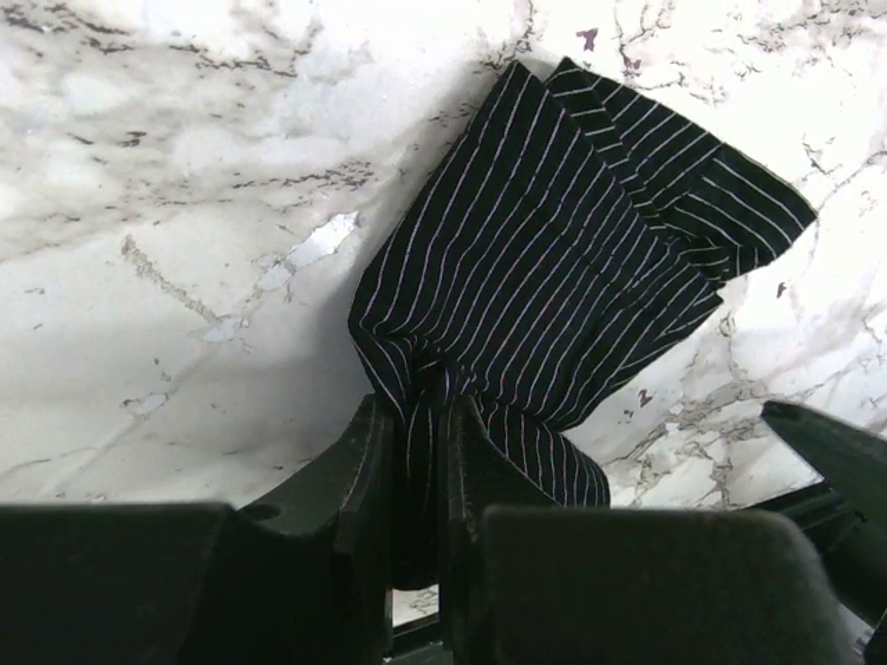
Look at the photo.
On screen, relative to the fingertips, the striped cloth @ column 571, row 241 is higher.
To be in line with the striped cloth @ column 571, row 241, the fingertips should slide 4 cm to the right.
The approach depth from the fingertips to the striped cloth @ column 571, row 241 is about 4 cm.
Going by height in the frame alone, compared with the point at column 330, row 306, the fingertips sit lower.
